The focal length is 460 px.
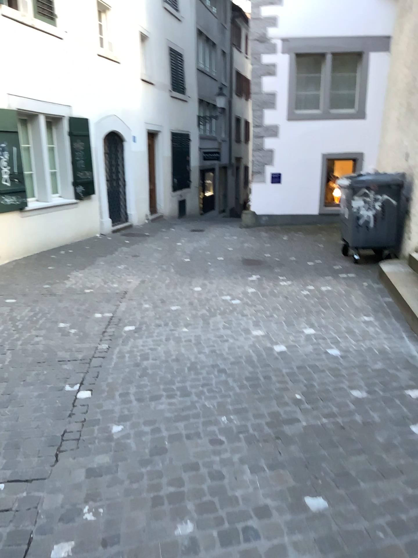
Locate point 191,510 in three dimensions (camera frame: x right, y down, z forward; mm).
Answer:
(-72, 1037, 2033)

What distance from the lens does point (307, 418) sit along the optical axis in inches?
109

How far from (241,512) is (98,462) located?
2.86 ft

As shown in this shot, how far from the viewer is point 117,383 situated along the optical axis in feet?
11.4

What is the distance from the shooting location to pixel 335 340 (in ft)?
13.2

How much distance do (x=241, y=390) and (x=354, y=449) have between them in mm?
981

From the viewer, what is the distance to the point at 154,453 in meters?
2.52

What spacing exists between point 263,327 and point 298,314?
518 mm

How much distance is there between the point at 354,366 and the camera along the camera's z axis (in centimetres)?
346

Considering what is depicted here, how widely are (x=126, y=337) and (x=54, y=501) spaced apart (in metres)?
2.38

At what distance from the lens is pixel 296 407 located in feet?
9.52

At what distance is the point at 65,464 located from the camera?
2.46m

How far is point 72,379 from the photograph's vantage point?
359 centimetres

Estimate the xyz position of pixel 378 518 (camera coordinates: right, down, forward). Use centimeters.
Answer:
(69, 100, 189)

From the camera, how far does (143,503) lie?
2.11 m

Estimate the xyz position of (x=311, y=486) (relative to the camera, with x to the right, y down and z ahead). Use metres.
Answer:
(0.47, 0.97, 2.12)

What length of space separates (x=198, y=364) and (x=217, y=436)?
1.14 meters
